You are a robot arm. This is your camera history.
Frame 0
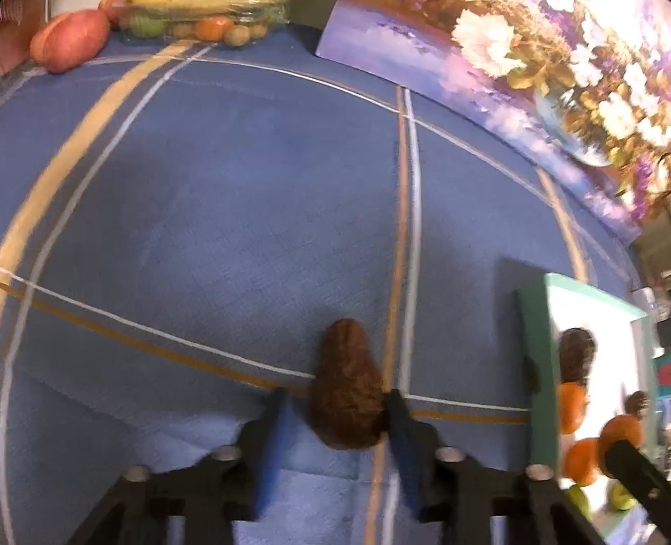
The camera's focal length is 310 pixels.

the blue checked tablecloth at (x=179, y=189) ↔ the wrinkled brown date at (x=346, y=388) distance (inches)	5
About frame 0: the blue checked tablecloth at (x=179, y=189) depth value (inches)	6
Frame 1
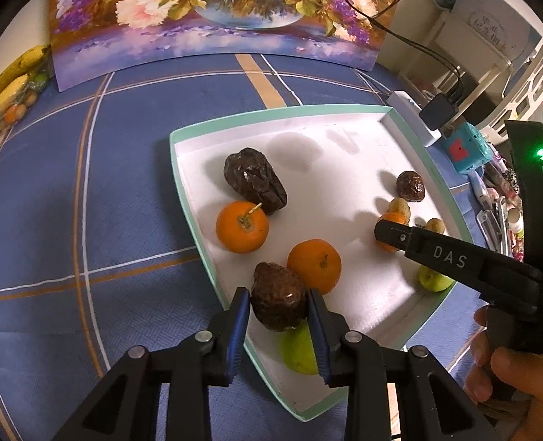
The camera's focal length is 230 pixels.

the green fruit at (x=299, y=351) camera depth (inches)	5
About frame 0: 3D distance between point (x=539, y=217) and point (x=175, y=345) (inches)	12
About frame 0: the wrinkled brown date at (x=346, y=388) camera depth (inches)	4
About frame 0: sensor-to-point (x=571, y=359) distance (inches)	6
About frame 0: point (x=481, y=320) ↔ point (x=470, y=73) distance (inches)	10
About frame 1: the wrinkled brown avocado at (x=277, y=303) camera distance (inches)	4
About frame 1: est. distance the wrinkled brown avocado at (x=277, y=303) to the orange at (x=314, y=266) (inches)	2
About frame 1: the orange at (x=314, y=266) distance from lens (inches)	6
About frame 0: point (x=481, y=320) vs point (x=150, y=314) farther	point (x=481, y=320)
